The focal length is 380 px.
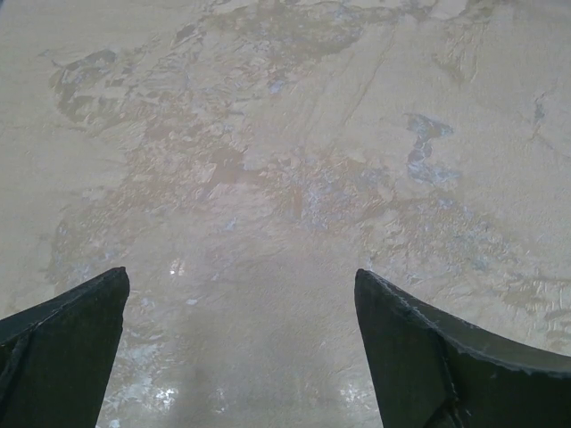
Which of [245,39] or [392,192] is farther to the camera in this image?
[245,39]

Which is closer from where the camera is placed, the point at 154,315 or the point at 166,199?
the point at 154,315

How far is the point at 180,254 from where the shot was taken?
0.227 meters

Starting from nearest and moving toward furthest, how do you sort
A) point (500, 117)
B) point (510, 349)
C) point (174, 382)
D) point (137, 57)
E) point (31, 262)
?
point (510, 349) → point (174, 382) → point (31, 262) → point (500, 117) → point (137, 57)

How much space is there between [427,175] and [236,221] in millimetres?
128

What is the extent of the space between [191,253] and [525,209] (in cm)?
20.8

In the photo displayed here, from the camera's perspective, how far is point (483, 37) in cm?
31.7

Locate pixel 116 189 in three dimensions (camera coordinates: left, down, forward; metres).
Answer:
(0.112, -0.016, 0.246)

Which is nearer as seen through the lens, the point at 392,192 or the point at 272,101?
the point at 392,192

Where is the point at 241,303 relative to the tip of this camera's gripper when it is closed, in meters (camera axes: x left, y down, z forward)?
(0.008, 0.025, 0.068)

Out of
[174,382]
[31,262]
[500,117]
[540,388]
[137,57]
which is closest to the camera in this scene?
[540,388]

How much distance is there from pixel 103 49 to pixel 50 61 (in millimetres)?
44

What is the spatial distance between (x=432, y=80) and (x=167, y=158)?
20.4 cm

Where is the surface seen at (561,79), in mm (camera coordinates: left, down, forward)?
(-205, -100, 297)

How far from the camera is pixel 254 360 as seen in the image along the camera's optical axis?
0.202 meters

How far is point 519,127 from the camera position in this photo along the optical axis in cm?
27.6

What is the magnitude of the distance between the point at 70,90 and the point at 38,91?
25mm

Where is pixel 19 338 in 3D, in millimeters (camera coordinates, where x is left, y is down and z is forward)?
(57, 27, 78)

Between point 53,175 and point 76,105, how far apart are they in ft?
0.203

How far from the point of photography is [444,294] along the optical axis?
0.724ft

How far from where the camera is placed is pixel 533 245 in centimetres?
23.6

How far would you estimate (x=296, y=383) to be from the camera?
19.7cm

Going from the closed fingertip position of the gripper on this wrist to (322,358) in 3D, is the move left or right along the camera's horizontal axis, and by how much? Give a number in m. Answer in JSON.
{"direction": "right", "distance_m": 0.037}

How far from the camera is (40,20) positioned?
1.052 ft

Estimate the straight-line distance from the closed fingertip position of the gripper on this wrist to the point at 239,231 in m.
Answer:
0.090

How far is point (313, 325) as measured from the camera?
211 millimetres

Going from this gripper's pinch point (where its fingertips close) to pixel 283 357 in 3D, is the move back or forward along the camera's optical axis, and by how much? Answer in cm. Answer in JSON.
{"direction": "forward", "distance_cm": 5.6}
